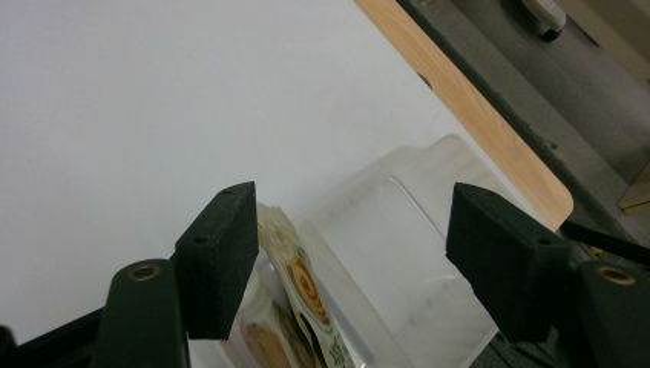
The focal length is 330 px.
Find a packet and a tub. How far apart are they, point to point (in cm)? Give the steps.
Packet: at (296, 307), depth ≈ 12.9 cm
Tub: at (407, 269), depth ≈ 31.3 cm
Gap across the image ≈ 9.4 cm
Depth gap = 31.3 - 12.9 = 18.4 cm
Distance = √(gap across the image² + depth gap²) = √(9.4² + 18.4²) = 20.7 cm
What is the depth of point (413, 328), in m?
0.29
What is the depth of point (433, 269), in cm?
31.9
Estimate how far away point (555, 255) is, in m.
0.07
